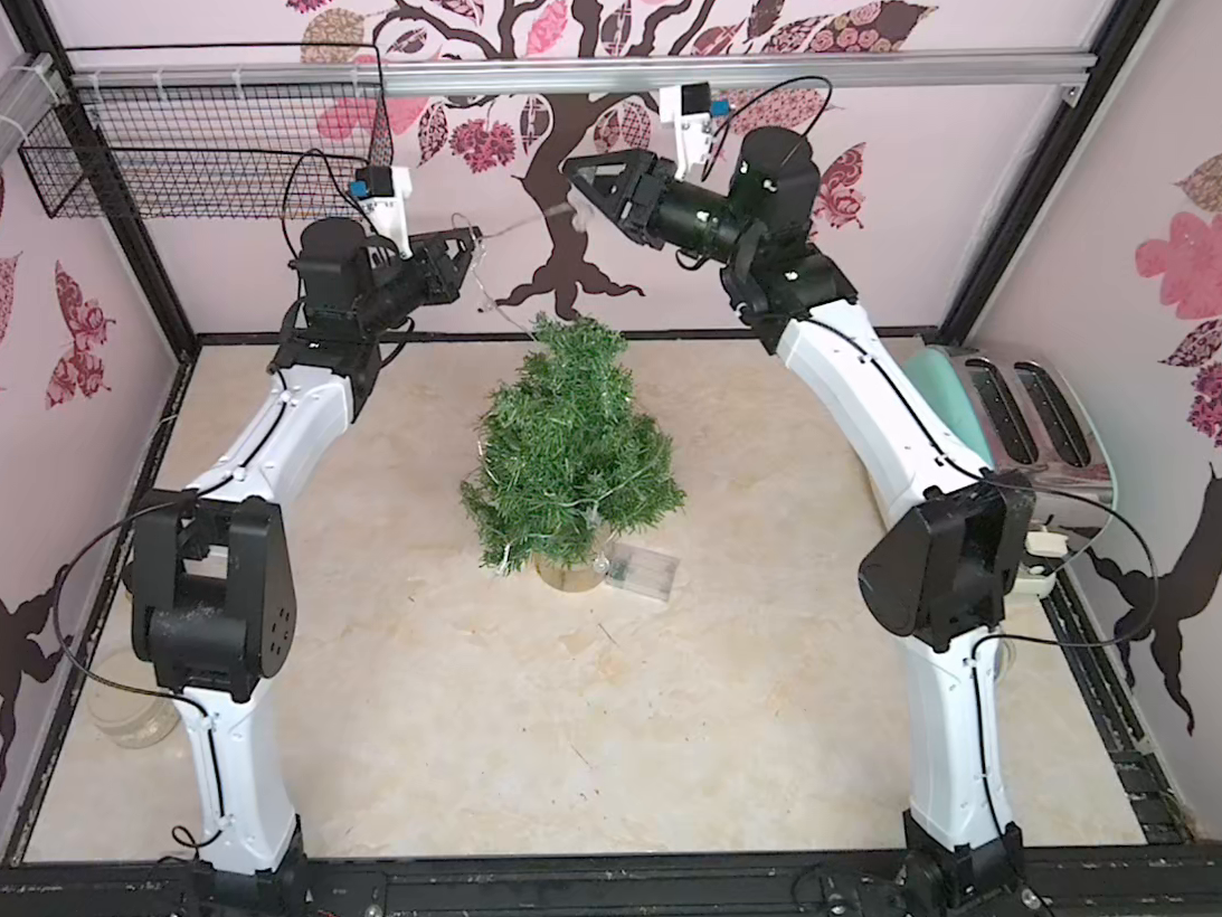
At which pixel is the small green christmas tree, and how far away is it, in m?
(564, 464), 0.748 m
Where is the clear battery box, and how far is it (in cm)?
(641, 570), 98.2 cm
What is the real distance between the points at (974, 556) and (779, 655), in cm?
36.5
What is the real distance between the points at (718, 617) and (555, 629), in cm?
19.3
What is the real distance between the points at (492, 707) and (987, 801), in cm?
47.7
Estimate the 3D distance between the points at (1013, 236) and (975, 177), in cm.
9.6
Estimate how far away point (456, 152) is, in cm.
105.6
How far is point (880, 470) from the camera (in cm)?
60.2
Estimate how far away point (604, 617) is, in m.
0.946
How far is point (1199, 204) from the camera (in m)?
0.830
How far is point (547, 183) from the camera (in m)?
1.094
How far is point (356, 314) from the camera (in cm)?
71.9
